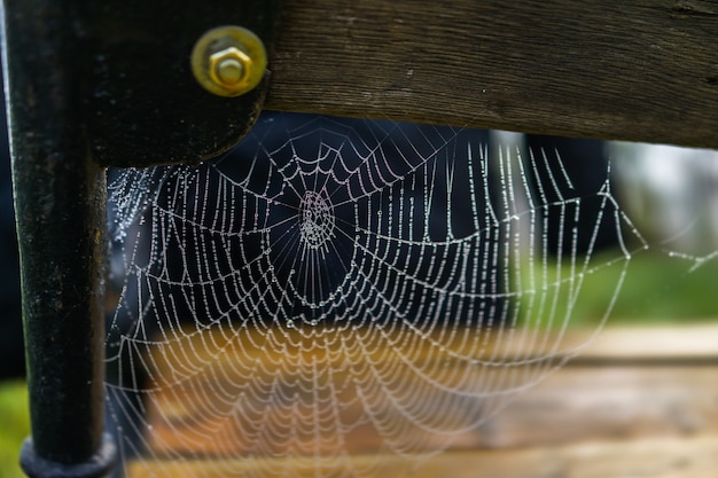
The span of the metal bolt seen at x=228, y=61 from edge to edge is 2.4 cm.
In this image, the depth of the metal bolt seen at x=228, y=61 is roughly 38.2 cm.
